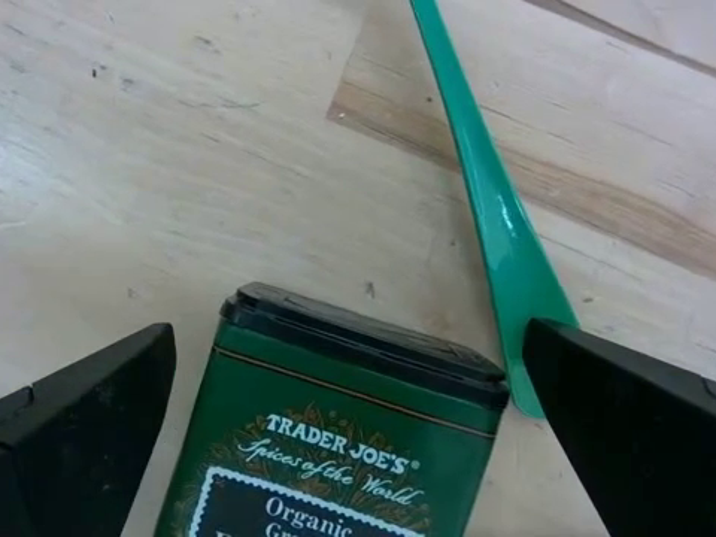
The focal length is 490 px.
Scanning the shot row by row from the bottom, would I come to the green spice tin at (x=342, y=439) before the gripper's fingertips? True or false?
true
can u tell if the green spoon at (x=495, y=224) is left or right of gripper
right
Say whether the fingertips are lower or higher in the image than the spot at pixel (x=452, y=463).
higher
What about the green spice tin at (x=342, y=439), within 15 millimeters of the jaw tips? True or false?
false
